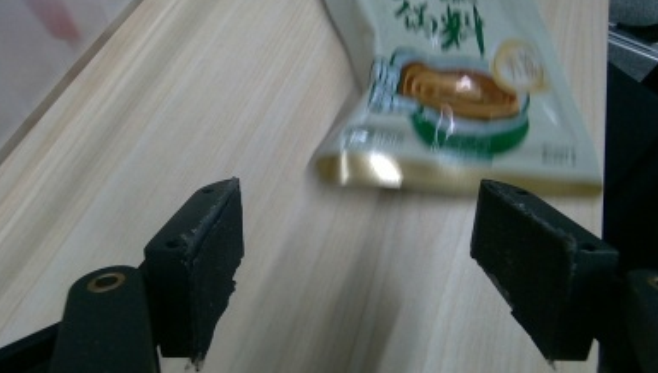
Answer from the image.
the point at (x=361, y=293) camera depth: 13 cm
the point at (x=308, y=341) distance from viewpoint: 12 cm
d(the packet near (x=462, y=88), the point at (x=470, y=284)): 8 cm
